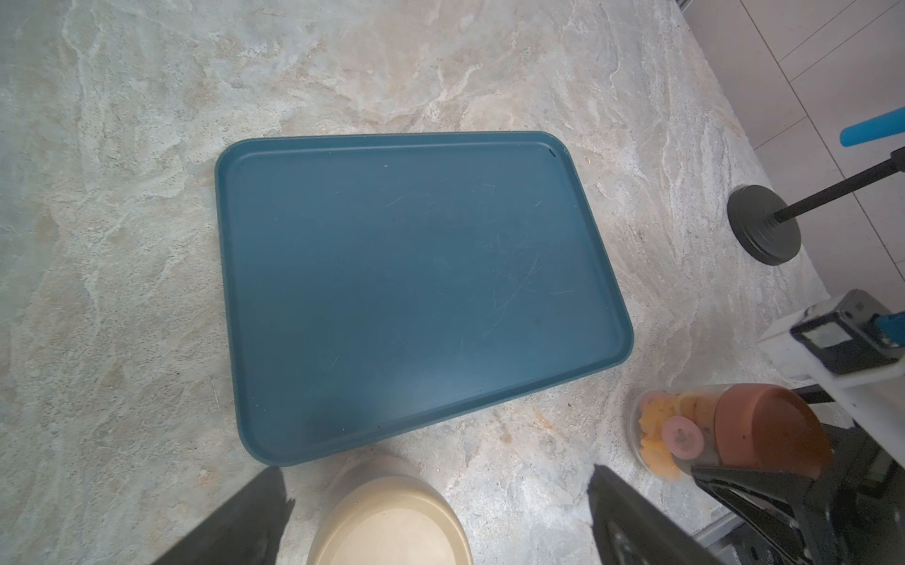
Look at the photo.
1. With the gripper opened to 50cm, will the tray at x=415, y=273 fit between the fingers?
Yes.
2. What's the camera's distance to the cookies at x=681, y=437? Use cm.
27.5cm.
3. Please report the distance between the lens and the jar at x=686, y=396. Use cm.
28.5cm.
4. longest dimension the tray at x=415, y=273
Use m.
0.379m.
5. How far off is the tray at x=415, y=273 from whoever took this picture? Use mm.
295mm.
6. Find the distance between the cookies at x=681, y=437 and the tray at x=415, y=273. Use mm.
271mm.
